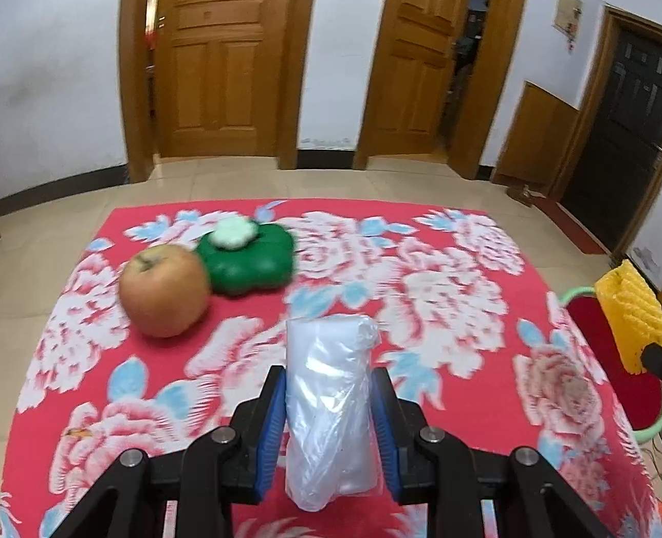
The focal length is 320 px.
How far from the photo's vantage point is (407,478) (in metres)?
0.062

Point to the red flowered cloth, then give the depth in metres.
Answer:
(440, 325), 0.264 metres

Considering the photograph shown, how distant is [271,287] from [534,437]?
0.251 meters

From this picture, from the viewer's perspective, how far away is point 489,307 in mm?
290

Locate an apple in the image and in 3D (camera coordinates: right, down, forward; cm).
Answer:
(165, 296), at (-10.8, 1.6, 18.6)

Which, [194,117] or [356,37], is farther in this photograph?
[194,117]

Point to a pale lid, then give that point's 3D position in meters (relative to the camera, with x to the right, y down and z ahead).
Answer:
(234, 232), at (-0.083, -0.033, 0.262)

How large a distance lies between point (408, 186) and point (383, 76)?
2.254ft

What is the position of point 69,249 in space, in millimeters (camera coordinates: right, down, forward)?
(-1189, -116, 1073)

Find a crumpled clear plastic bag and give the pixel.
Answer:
(329, 396)

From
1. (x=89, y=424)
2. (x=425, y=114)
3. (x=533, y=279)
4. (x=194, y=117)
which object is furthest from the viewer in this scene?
(x=425, y=114)

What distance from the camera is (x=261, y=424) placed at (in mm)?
80

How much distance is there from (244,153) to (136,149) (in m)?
0.690

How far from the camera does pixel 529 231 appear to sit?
5.612 feet

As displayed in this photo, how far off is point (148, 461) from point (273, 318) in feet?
0.608

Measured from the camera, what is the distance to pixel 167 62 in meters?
1.411

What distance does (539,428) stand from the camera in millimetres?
188

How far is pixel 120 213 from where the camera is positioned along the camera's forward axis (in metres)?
0.345

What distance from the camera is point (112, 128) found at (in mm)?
1296

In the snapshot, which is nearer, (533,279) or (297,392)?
(297,392)

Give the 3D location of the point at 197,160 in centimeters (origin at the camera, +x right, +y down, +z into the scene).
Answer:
(-84.2, -70.5, 180.4)
